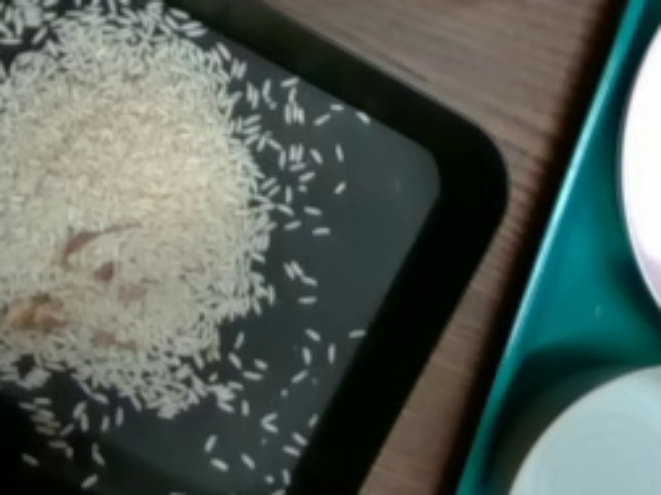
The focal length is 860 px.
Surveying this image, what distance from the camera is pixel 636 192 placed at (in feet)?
1.067

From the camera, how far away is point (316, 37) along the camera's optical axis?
0.892ft

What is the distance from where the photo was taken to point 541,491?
33.4 centimetres

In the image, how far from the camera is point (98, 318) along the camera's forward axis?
0.294 meters

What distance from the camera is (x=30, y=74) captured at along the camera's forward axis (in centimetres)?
28.2

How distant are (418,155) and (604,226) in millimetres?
80

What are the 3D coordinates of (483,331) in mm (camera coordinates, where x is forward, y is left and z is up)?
(330, -59, -32)

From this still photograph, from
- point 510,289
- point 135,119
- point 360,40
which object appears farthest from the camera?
point 510,289

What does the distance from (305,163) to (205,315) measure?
0.065 meters

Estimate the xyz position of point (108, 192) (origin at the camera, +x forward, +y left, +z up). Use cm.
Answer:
(27.9, 7.3, 1.8)

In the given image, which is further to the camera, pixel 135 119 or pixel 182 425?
pixel 182 425

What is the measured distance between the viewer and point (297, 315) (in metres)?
0.312

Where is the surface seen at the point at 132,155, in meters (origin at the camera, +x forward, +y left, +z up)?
(0.281, 0.066, 0.031)

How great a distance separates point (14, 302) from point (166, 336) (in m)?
0.053

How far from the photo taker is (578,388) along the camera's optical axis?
12.61 inches

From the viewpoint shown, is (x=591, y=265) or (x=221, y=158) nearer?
(x=221, y=158)

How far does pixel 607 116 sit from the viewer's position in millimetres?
322

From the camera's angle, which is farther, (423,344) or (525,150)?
(525,150)

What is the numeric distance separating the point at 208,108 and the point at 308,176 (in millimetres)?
43

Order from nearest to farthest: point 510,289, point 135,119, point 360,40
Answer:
point 135,119 < point 360,40 < point 510,289

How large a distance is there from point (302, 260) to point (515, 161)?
90 mm

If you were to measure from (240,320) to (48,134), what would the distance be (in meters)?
0.093

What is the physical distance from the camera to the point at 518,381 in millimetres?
330
